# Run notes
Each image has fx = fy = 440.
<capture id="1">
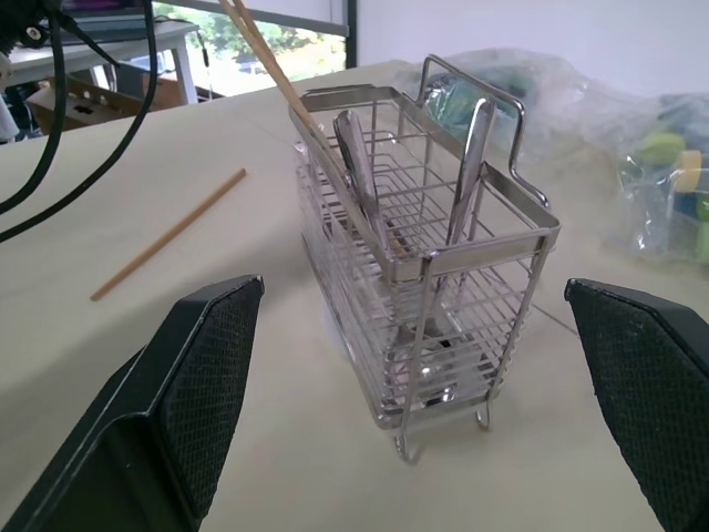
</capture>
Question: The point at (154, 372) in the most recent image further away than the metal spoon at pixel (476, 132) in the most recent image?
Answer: No

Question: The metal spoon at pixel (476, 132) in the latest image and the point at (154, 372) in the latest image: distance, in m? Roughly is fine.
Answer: 0.20 meters

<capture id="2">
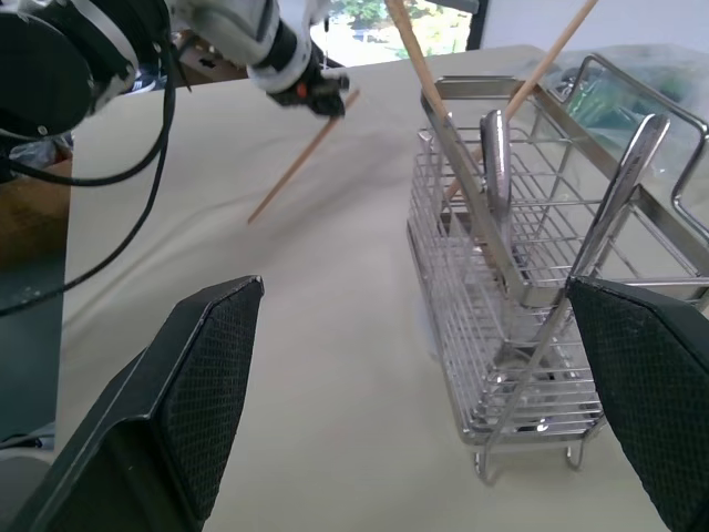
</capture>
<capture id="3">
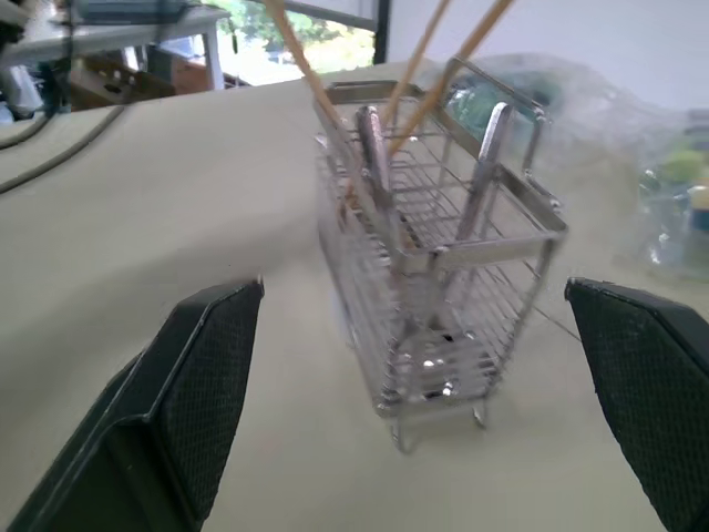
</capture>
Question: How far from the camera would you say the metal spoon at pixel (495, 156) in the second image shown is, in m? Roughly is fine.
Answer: 0.19 meters

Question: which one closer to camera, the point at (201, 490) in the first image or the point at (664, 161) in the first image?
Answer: The point at (201, 490) in the first image

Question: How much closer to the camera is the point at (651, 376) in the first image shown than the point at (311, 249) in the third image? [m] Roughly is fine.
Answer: 0.34 meters

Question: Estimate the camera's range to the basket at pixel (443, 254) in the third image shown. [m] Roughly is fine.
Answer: 0.18 meters

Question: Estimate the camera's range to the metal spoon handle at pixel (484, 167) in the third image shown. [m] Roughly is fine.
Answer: 0.23 meters

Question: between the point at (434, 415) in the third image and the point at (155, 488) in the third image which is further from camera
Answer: The point at (434, 415) in the third image

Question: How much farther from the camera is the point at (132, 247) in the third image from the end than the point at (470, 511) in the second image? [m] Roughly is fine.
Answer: 0.19 meters

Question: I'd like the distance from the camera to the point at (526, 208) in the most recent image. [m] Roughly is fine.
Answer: 0.21 meters

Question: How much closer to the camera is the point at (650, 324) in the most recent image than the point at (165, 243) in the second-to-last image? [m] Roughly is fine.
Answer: 0.32 meters

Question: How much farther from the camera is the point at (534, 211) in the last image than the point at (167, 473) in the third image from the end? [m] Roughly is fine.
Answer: 0.15 meters

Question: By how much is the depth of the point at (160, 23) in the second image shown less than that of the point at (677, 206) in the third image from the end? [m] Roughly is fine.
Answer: 0.09 meters

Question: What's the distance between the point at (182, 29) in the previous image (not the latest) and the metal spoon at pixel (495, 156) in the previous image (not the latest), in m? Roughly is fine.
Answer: 0.27 meters

